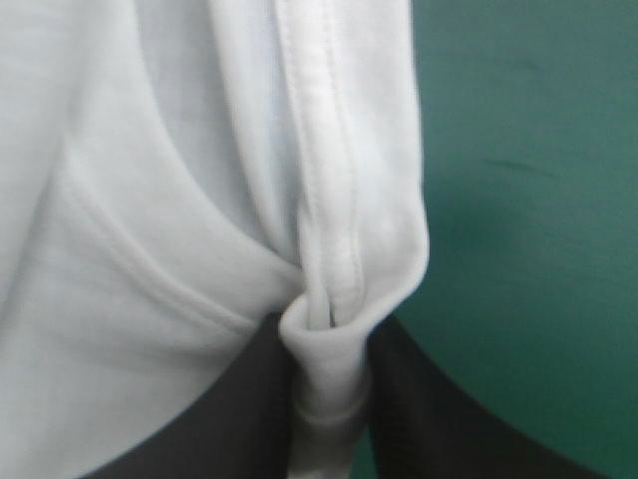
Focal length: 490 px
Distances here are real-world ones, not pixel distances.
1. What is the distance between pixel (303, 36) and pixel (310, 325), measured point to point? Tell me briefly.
Straight line: 63 mm.
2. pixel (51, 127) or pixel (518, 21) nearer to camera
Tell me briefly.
Pixel (518, 21) is nearer the lens.
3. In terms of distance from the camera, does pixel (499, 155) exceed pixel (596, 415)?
No.
